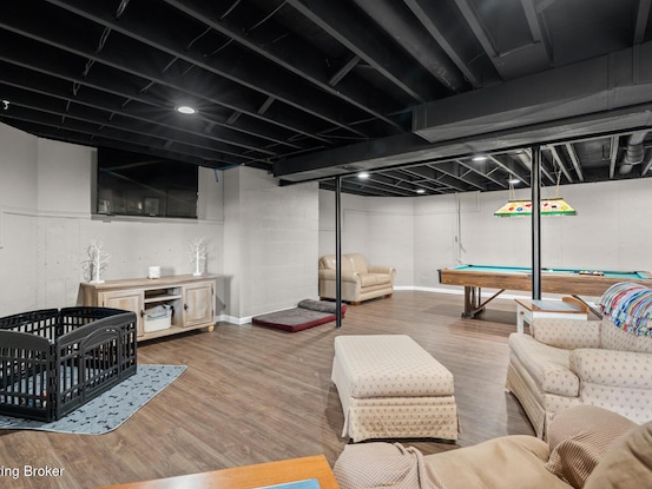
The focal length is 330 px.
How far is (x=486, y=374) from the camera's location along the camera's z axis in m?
3.44

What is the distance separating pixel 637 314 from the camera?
2320 mm

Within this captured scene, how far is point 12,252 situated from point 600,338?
5.64 m

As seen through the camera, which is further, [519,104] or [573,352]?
[519,104]

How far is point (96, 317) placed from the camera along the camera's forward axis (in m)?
3.35

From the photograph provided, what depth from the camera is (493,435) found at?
91.5 inches

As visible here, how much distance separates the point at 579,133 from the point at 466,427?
8.90ft

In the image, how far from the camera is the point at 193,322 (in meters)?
4.62

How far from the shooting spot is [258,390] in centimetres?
295

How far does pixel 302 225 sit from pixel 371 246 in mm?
3371

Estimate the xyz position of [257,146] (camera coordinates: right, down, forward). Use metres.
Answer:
(-0.95, -1.34, 4.41)

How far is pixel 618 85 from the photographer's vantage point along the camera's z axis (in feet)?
7.52

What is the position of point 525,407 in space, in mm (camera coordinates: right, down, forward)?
(1524, 1252, 2600)

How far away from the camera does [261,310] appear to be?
18.6 ft

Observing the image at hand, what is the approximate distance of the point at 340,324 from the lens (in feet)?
17.3

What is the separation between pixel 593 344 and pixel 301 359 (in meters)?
2.72

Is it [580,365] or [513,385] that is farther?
[513,385]

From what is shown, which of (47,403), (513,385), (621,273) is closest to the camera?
(47,403)

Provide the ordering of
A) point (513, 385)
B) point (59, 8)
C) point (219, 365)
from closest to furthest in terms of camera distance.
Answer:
point (59, 8) < point (513, 385) < point (219, 365)

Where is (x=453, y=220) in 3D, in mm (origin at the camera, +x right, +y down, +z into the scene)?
(3332, -625, 8771)

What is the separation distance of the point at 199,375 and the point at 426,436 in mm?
2211

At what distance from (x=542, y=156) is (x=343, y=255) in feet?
14.2

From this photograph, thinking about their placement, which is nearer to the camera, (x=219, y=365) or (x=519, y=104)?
(x=519, y=104)
